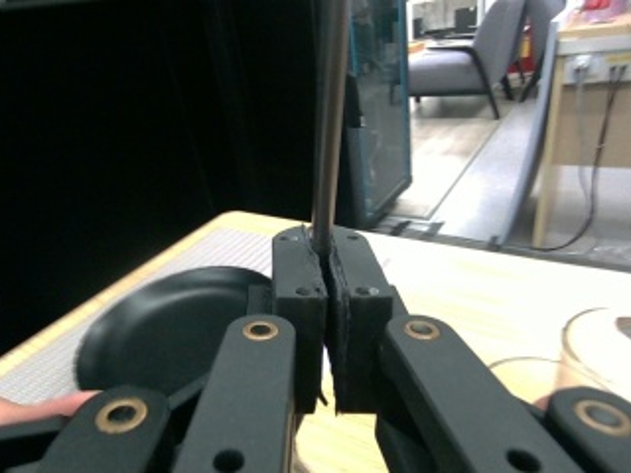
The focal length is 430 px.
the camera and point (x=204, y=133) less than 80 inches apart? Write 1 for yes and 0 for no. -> 1
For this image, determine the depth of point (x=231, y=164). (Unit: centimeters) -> The depth is 162.6 centimeters.
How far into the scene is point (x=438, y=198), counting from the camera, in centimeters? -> I'd estimate 213.7 centimeters.
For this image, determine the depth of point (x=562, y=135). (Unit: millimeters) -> It's about 1429 millimeters away.
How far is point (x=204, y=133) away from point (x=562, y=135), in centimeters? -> About 118.2 centimeters, straight-line.
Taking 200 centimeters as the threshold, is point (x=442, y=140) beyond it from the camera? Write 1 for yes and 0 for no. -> 1
